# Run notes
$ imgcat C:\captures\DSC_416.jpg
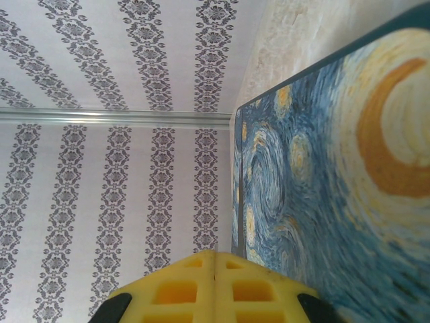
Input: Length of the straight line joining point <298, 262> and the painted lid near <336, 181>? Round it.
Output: Approx. 3 cm
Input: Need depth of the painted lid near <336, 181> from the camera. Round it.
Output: Approx. 6 cm
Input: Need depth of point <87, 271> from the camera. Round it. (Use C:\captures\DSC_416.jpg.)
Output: Approx. 71 cm
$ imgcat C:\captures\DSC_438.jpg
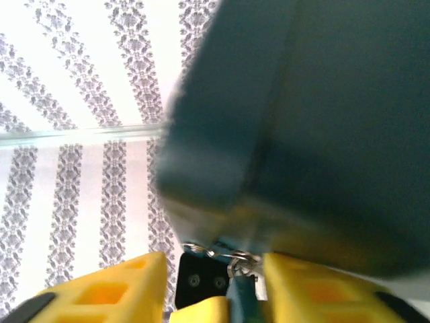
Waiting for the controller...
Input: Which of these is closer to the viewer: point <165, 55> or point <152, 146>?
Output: Point <165, 55>
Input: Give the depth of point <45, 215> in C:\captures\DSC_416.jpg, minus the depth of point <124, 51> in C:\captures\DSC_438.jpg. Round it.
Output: 17 cm
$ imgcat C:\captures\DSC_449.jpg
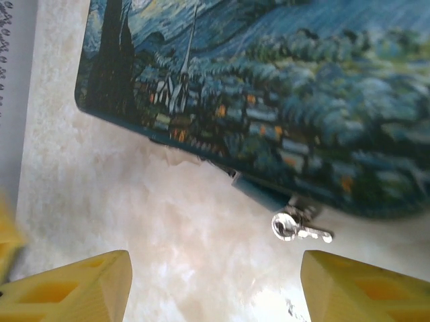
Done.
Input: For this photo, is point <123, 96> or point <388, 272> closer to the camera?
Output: Point <388, 272>
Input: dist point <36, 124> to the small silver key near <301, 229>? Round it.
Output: Approx. 54 cm
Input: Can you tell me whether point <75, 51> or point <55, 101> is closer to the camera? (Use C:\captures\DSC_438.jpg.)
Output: Point <75, 51>
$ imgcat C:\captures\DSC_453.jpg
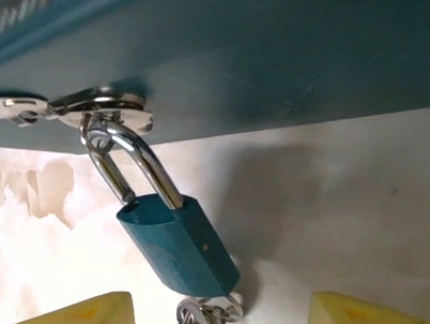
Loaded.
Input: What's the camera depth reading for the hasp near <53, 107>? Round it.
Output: Approx. 7 cm
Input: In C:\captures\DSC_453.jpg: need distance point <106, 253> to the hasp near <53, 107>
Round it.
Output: Approx. 9 cm
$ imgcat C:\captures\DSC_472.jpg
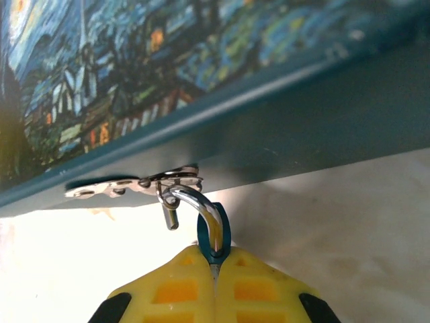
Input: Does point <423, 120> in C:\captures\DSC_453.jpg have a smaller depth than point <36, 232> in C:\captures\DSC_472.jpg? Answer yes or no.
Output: Yes
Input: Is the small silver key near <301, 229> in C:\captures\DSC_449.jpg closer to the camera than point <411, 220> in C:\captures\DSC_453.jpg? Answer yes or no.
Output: No
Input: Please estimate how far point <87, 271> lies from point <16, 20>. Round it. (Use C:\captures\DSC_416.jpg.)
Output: Approx. 60 cm
